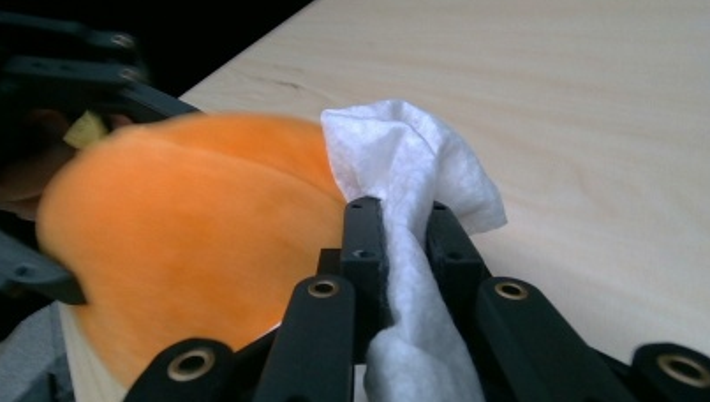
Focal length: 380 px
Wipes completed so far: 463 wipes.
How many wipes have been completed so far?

So far, 463 wipes have been completed.

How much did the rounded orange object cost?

I can't tell its price from the photo.

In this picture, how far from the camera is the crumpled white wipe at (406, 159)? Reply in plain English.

Around 10.7 cm.

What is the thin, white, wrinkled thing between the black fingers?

A cloth or wipe

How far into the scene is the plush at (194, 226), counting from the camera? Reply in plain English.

That's 11.7 cm.

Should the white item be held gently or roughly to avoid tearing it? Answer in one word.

Gently

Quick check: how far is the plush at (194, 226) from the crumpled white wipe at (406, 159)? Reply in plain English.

I'd say 6.7 cm.

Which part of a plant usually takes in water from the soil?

The roots

